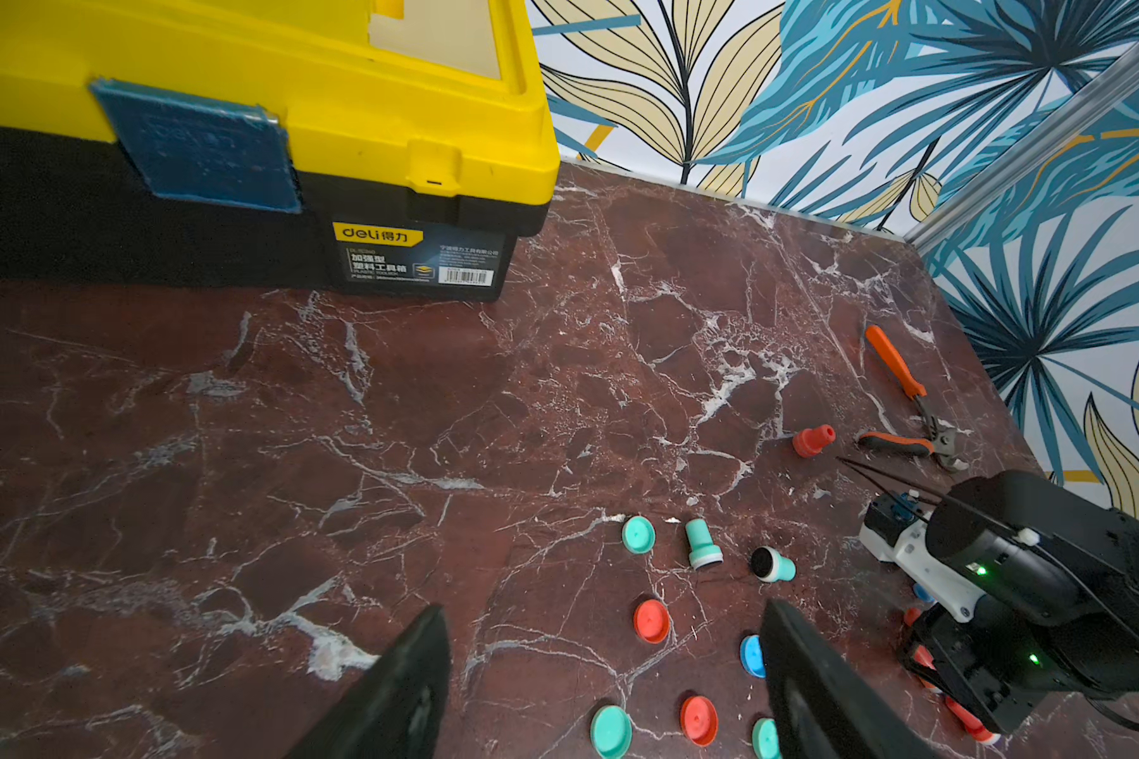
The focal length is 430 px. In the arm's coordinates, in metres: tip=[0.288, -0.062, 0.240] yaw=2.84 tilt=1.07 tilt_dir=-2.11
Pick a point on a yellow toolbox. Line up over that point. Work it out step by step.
Yellow toolbox: pixel (301, 143)
Where the gripper would land: (467, 645)
Offset right in the picture ≈ -0.136 m
Offset up in the picture ≈ 0.202 m
Picture right, in the arm's axes = (cos(yaw), sin(yaw)) = (cos(2.84), sin(2.84)) = (-0.955, 0.297)
Picture up, in the arm's axes = (-sin(yaw), cos(yaw)) = (-0.297, -0.955)
Move = offset right * picture right + offset up * picture up = -0.136 * (-0.955, 0.297) + 0.202 * (-0.297, -0.955) = (0.070, -0.233) m
Goal = tip + move = (0.288, -0.062) + (0.070, -0.233) = (0.358, -0.295) m
Distance to move = sqrt(0.070^2 + (-0.233)^2) = 0.243 m
Lined up before the move (within 0.02 m)? 0.243 >= 0.02, so no
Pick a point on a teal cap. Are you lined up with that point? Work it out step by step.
Teal cap: pixel (609, 725)
Where the gripper would land: (467, 645)
Offset right in the picture ≈ 0.098 m
Offset up in the picture ≈ -0.043 m
Picture right, in the arm's axes = (cos(yaw), sin(yaw)) = (cos(2.84), sin(2.84)) = (-0.955, 0.297)
Picture up, in the arm's axes = (-sin(yaw), cos(yaw)) = (-0.297, -0.955)
Move = offset right * picture right + offset up * picture up = 0.098 * (-0.955, 0.297) + (-0.043) * (-0.297, -0.955) = (-0.081, 0.070) m
Goal = tip + move = (0.288, -0.062) + (-0.081, 0.070) = (0.207, 0.008) m
Distance to move = sqrt((-0.081)^2 + 0.070^2) = 0.107 m
Lined up (within 0.02 m)? 0.107 >= 0.02, so no
